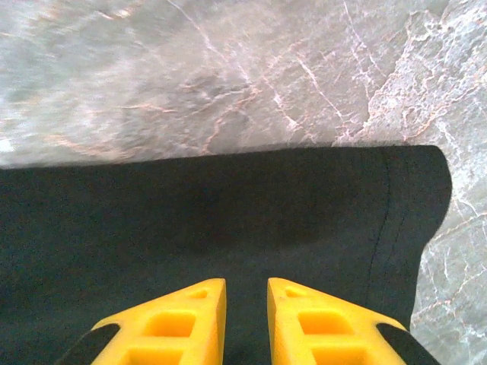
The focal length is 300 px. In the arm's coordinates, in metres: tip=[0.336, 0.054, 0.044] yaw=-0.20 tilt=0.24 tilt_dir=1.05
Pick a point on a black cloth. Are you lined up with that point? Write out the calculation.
Black cloth: pixel (100, 239)
Going straight down, the gripper lands at: (242, 253)
Offset right in the picture ≈ -0.053 m
Offset up in the picture ≈ 0.009 m
Picture right, in the arm's axes = (cos(yaw), sin(yaw)) = (cos(-0.20), sin(-0.20)) = (0.980, -0.199)
Picture up, in the arm's axes = (-sin(yaw), cos(yaw)) = (0.199, 0.980)
Move = offset right × picture right + offset up × picture up = -0.053 × (0.980, -0.199) + 0.009 × (0.199, 0.980) = (-0.050, 0.019) m
Goal = tip + move = (0.336, 0.054) + (-0.050, 0.019) = (0.286, 0.073) m
Distance to move = √((-0.050)² + 0.019²) = 0.053 m
Lined up (within 0.02 m)? 0.053 ≥ 0.02, so no
